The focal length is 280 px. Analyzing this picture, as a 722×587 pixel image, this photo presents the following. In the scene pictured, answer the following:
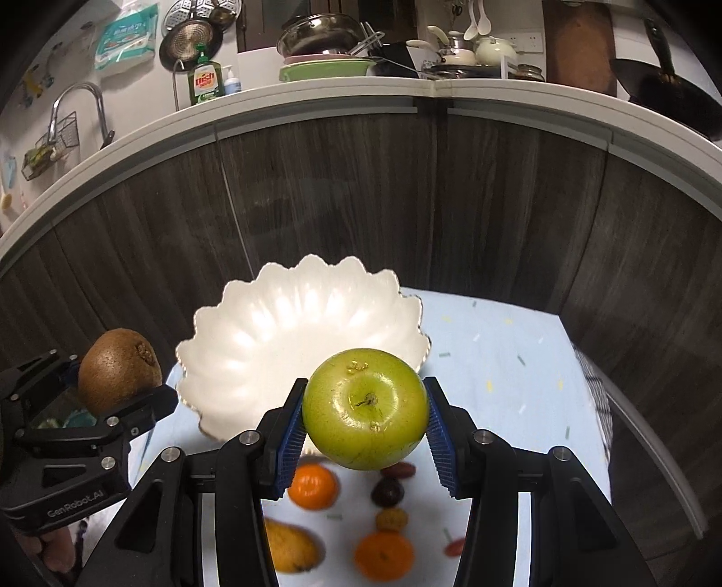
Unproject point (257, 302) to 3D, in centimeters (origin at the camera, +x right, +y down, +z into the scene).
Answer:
(-15.0, -1.2, 37.1)

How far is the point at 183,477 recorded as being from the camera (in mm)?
56

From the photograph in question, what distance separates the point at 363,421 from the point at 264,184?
484 mm

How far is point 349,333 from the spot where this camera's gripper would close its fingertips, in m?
0.237

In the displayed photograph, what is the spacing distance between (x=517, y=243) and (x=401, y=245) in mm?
294

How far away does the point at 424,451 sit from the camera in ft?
0.799

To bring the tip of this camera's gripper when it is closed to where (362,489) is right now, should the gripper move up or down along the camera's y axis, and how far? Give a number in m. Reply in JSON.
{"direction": "down", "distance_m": 0.128}

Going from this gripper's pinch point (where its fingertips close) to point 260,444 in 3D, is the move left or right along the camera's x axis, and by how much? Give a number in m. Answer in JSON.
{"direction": "left", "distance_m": 0.033}

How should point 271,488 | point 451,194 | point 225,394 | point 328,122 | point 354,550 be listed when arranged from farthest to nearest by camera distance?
point 451,194
point 328,122
point 225,394
point 354,550
point 271,488

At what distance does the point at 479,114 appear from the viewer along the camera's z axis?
0.378m

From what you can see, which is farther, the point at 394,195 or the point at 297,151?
the point at 394,195

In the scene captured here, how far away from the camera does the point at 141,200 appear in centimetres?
34.5

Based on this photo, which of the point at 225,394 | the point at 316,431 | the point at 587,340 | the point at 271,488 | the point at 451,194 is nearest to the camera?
the point at 271,488

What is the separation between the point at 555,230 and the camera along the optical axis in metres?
0.344

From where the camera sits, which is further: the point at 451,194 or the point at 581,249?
the point at 451,194

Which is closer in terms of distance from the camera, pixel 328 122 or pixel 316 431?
pixel 316 431

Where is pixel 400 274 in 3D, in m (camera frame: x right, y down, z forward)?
(0.091, -0.095, 0.711)

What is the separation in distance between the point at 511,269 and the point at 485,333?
0.193 meters

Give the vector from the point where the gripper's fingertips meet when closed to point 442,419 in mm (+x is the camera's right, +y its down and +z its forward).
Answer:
(25, 0, -43)

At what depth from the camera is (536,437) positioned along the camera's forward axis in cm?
23.1

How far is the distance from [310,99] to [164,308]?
19.70 inches

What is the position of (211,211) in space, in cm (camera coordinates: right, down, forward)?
(-27.9, -18.0, 42.8)

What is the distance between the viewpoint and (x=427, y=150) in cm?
52.7

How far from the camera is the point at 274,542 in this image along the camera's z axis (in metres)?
0.154

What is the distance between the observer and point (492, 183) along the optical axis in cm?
43.0

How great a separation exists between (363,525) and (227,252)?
0.500m

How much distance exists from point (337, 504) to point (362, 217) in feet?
1.711
